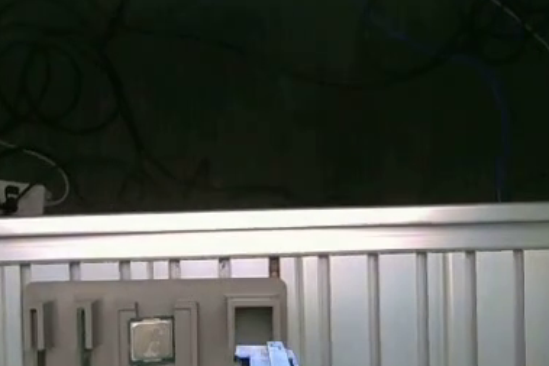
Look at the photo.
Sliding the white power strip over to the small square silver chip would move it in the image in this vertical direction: down.
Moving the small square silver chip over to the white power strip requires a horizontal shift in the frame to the left.
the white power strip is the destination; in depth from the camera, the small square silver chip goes farther
